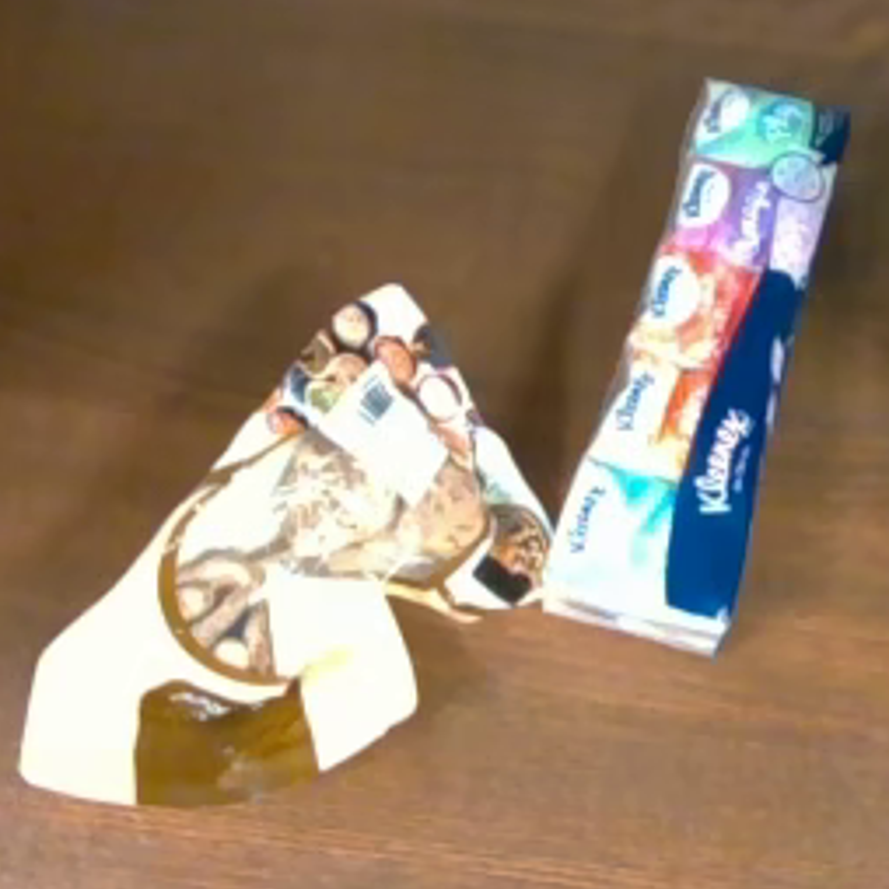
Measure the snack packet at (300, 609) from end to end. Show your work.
Real size ≈ 19.1 cm
Edge pixels: (135, 803), (472, 410)
Apparent size = √((472 - 135)² + (803 - 410)²) = 518 px
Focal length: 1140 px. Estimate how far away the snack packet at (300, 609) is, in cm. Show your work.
Depth = focal length · real size / apparent size = 1140 · 19.1 / 518 = 42.0 cm
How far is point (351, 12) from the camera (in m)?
0.650
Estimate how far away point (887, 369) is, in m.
0.538
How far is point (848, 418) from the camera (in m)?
0.526
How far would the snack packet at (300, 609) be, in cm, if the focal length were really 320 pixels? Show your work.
Depth = focal length · real size / apparent size = 320 · 19.1 / 518 = 11.8 cm
